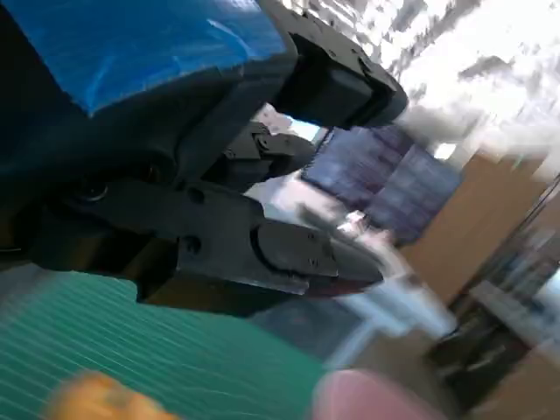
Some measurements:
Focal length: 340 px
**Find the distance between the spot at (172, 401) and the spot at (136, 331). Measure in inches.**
approx. 3.1 inches

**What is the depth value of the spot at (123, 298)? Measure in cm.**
approx. 35.6 centimetres

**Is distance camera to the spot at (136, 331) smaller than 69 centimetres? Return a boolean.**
true

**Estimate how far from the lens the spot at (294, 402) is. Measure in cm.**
approx. 37.8 centimetres

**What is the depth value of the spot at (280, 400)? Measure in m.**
approx. 0.368 metres

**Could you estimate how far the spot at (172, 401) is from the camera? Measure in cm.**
approx. 28.3 centimetres

